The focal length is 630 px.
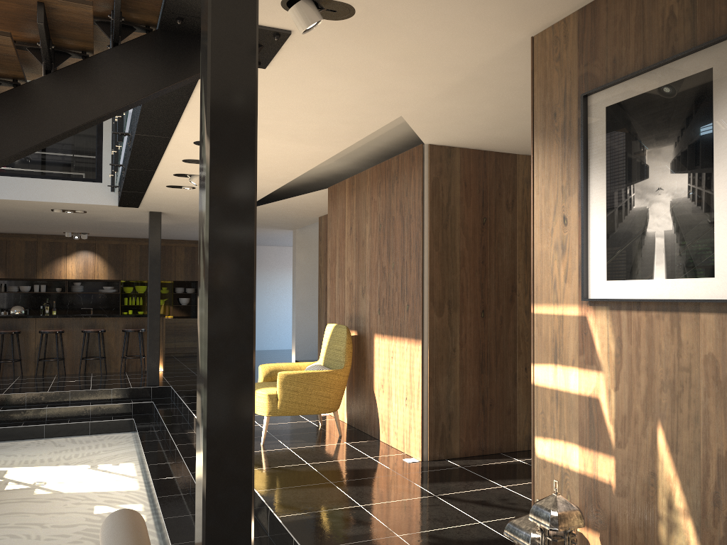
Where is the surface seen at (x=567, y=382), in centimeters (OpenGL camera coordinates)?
(93, -46, -288)

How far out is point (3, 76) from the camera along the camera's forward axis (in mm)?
2812

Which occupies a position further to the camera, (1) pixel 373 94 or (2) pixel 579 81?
(1) pixel 373 94

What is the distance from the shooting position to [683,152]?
230cm

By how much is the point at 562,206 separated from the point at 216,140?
1623mm

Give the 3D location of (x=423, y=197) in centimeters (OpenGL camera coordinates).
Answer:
(51, 71, -539)

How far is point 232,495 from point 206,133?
126cm

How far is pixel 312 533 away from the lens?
3.68m

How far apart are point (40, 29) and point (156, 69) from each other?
1.98 feet

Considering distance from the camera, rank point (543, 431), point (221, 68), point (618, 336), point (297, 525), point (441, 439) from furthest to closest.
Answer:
point (441, 439)
point (297, 525)
point (543, 431)
point (618, 336)
point (221, 68)

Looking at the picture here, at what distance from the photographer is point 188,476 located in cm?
569

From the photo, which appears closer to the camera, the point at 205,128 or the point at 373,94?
the point at 205,128

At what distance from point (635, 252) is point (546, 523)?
1128mm

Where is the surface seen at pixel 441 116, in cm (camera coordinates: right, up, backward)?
(56, 119, -456)

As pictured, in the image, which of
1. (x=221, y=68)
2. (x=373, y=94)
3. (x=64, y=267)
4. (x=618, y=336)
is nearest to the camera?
(x=221, y=68)

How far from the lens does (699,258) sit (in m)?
2.23

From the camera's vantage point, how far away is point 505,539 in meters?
3.60

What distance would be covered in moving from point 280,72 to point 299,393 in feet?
10.6

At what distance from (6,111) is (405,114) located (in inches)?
102

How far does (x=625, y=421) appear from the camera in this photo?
2.56 meters

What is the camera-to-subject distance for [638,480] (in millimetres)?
2497

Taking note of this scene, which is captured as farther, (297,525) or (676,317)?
(297,525)

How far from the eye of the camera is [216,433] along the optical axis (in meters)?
2.17
